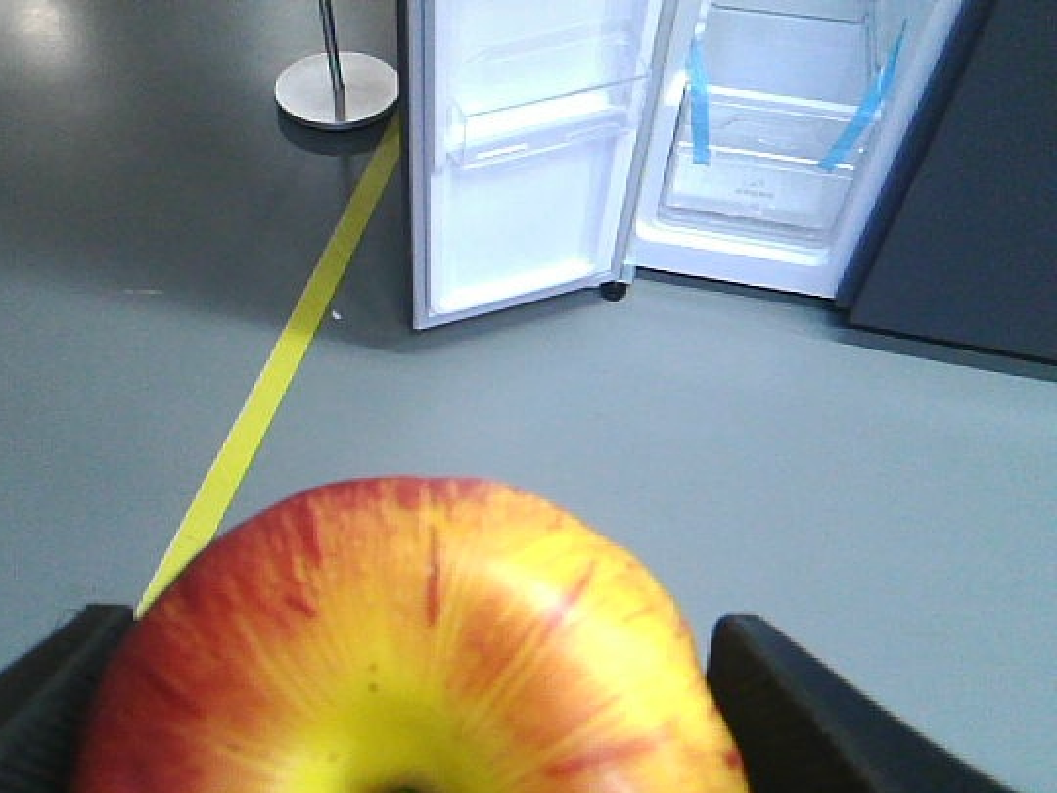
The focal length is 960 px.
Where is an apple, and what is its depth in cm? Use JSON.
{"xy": [412, 727], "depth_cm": 9.4}
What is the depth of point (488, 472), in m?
1.484
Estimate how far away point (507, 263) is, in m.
1.575
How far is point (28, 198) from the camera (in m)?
1.943
